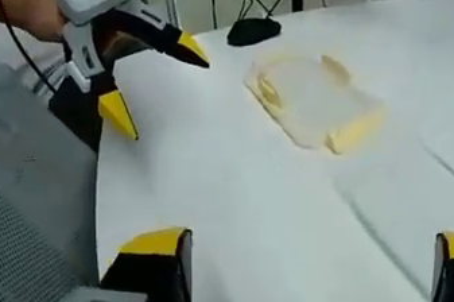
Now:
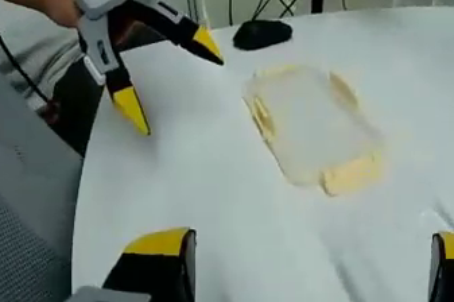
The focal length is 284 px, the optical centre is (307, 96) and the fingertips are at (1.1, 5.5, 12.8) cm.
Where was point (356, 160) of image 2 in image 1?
[357, 124]
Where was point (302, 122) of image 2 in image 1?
[303, 97]
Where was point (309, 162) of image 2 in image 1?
[314, 128]
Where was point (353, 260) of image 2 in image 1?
[366, 203]
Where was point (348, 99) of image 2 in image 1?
[341, 76]
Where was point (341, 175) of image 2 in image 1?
[345, 137]
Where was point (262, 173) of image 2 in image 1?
[272, 141]
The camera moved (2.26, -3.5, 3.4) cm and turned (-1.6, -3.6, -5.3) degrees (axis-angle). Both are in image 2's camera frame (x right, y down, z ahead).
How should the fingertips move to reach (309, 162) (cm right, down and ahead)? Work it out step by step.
In image 1: (314, 128)
Lens distortion: small
Without the rotation = (314, 128) rotated by (1.6, 3.6, 5.3) degrees = (329, 121)
Parallax in y = 121 - 162 = -41 px
Pixels from centre = 121 - 96 = 25 px
Depth = (focal length * move down - pixels from centre * move ahead) / parallax = (284 * (-3.5) - 25 * 3.4) / (-41) = (-994 - 85) / (-41) = -1079 / (-41) = 26.3 cm
Right of the camera = (x - centre x) * depth / focal length = (309 - 307) * 26.3 / 284 = 0.2 cm
Down from the camera = (y - centre y) * depth / focal length = (162 - 96) * 26.3 / 284 = 6.1 cm
From the fingertips = (right, down, depth) - fingertips = (0.2, 6.1, 26.3) - (1.1, 5.5, 12.8) = (-0.9, 0.6, 13.5) cm
Would closing now pinch that exact spot? no
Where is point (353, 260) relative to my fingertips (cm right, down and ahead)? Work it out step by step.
In image 1: (366, 203)
Lens distortion: too large to triangulate
Estimated depth ~ 18.9 cm
Right of the camera ~ 3.5 cm
Down from the camera ~ 12.6 cm
From the fingertips = (right, down, depth) - fingertips = (3.5, 12.6, 18.9) - (1.1, 5.5, 12.8) = (2.4, 7.1, 6.1) cm
Would closing now pinch that exact spot? no
